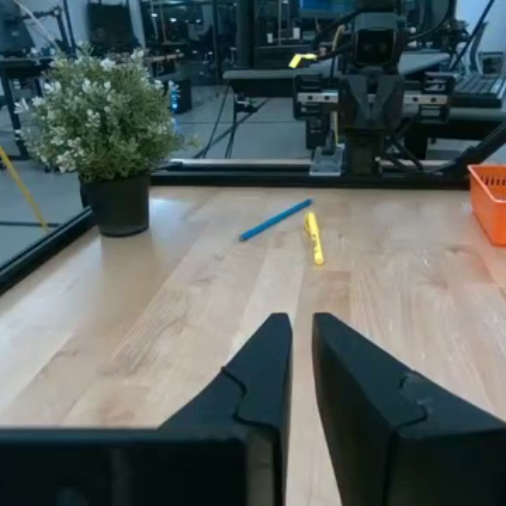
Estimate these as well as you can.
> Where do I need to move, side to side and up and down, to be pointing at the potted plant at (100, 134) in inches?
7.2 inches to the left, then 0.5 inches up.
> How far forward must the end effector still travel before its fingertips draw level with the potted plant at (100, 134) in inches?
Around 15.8 inches.
